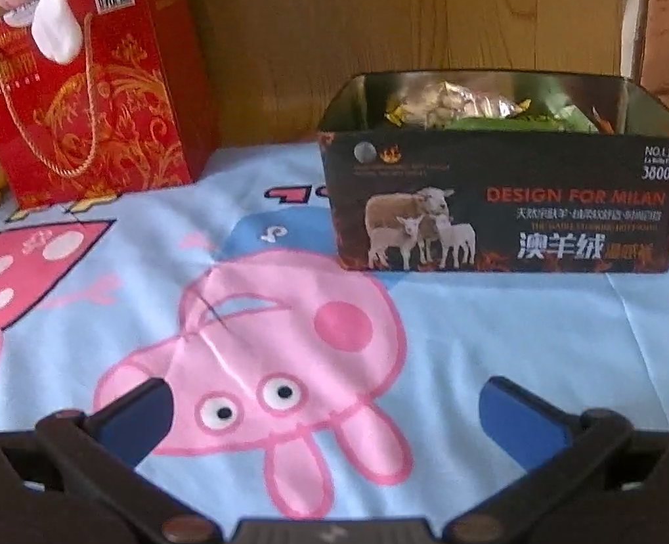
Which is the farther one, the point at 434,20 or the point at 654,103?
the point at 434,20

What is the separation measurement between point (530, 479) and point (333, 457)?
131 millimetres

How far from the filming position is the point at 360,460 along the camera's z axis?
185 millimetres

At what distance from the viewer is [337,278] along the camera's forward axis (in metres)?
0.276

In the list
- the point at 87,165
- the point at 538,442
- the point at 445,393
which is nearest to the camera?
the point at 538,442

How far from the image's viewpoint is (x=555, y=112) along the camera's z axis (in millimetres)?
310

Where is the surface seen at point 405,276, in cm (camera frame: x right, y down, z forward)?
(3.9, 0.2, 26.8)

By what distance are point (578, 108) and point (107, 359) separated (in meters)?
0.346

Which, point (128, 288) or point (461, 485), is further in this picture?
point (128, 288)

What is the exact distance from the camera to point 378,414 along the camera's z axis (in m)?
0.201

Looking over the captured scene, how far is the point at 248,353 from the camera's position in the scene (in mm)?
238

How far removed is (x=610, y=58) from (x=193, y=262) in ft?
1.423

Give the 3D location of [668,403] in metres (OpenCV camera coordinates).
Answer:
(0.149, 0.059, 0.175)

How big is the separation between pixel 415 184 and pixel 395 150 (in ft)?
0.068

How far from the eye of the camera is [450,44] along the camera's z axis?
1.375 ft

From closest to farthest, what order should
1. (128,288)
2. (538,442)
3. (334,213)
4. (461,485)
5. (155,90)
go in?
(538,442)
(461,485)
(334,213)
(128,288)
(155,90)

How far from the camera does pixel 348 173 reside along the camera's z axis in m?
0.243

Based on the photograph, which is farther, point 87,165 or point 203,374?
point 87,165

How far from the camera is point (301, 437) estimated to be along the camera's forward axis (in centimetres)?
19.7

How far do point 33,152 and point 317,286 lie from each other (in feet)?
0.978

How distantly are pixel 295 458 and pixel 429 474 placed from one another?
0.054 meters

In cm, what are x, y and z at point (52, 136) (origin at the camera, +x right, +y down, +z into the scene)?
(-25.4, -12.1, 37.5)

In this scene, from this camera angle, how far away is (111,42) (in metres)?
0.326
